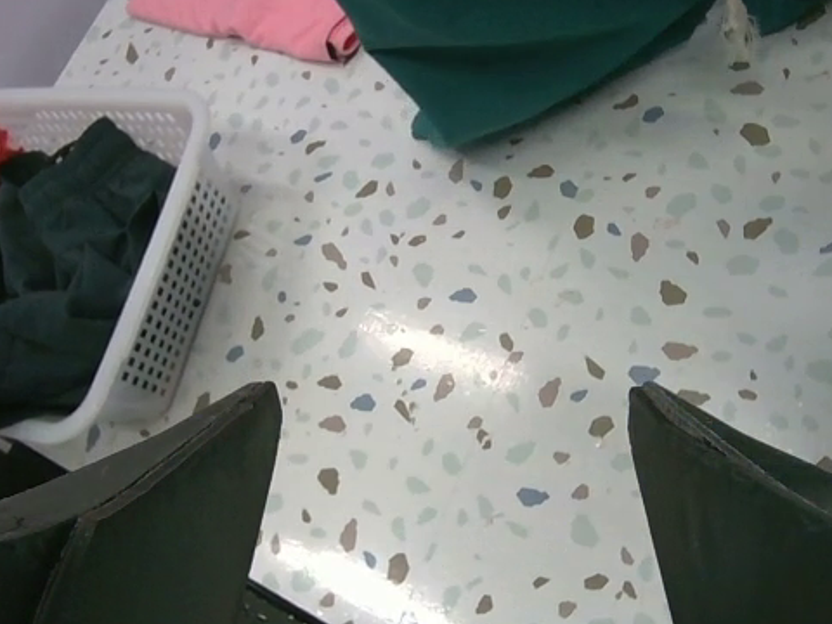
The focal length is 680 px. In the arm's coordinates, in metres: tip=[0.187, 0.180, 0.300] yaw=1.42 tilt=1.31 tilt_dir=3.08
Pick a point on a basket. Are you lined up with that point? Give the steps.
Basket: at (139, 371)
Where the gripper would land, going straight down: (608, 533)
Gap right in the picture ~ -0.302 m
Gap up in the picture ~ 0.111 m
Picture right, in the arm's axes = (cos(yaw), sin(yaw)) = (cos(1.42), sin(1.42)) = (0.150, 0.989)
Picture up, in the arm's axes = (-sin(yaw), cos(yaw)) = (-0.989, 0.150)
Move = gap right * picture right + gap up * picture up = -0.302 * (0.150, 0.989) + 0.111 * (-0.989, 0.150) = (-0.155, -0.282) m
Goal = tip + move = (0.187, 0.180) + (-0.155, -0.282) = (0.032, -0.102) m
Distance to move = sqrt((-0.155)**2 + (-0.282)**2) = 0.322 m
Lined up (within 0.02 m)? 0.322 >= 0.02, so no
